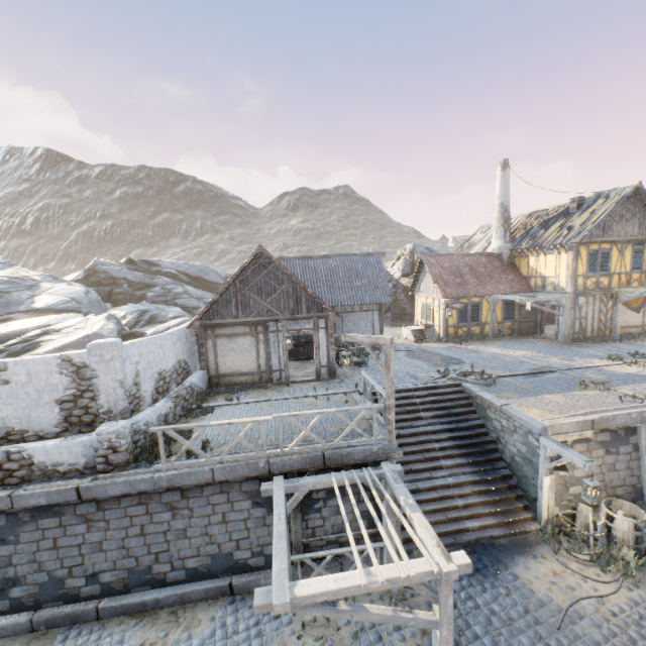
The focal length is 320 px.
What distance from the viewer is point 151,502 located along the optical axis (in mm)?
8234

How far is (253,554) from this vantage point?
8516mm

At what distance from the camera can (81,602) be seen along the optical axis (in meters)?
7.92

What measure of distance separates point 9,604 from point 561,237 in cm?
2704

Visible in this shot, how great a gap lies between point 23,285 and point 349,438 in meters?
23.0

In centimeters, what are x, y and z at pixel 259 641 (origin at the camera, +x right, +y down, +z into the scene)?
(-141, 710, 720)

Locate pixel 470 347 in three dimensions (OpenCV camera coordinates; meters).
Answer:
(8.92, 1.49, 19.48)

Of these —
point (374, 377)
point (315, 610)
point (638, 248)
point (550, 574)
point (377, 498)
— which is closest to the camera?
point (315, 610)

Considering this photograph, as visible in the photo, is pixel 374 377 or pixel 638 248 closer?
pixel 374 377

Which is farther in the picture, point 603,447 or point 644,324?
point 644,324

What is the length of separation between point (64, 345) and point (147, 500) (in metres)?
7.51

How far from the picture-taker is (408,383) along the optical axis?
13648 millimetres

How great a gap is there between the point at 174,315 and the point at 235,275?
12.9 metres

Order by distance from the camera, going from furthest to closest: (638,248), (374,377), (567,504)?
(638,248) > (374,377) > (567,504)

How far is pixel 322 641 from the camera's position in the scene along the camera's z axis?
23.4ft

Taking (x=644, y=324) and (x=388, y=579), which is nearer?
(x=388, y=579)

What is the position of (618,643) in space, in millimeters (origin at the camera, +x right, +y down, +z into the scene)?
(6227, 6759, 6812)

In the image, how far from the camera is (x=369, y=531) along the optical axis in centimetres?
890

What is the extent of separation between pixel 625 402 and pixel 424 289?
13.9 metres

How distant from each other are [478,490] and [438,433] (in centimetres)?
213

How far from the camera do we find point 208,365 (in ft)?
45.6

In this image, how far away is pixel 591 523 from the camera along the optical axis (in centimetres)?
921

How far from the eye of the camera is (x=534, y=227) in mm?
22500
